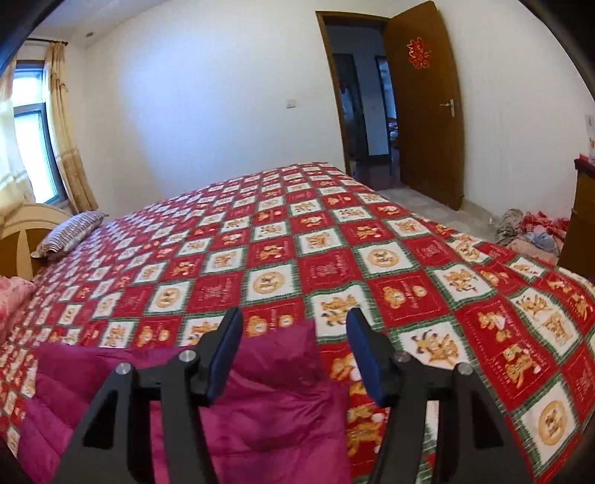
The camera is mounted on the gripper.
Prompt: Need the farther of the open brown door located at (424, 104) and the spot at (398, 370) from the camera.
Response: The open brown door located at (424, 104), it's more distant.

Prompt: What distance separates the spot at (403, 303) from the camera, in centimetres?
Response: About 26.2 centimetres.

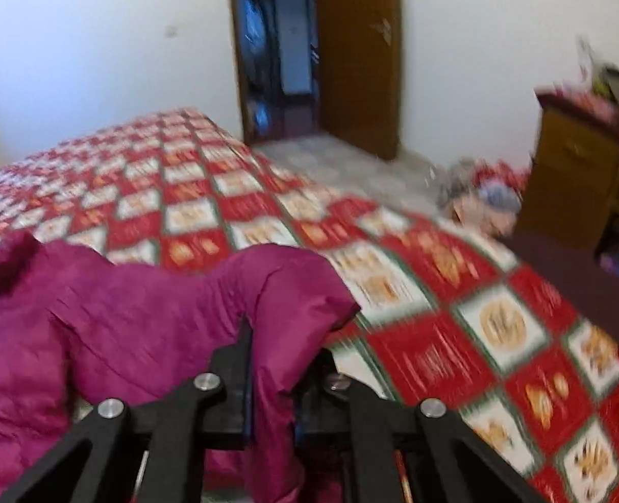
Prompt: Need the farther of the open wooden door located at (353, 22) and the spot at (222, 400) from the camera.
Response: The open wooden door located at (353, 22), it's more distant.

Prompt: What distance separates the spot at (368, 6) from the camera, in centimetres?
Response: About 158.8 centimetres.

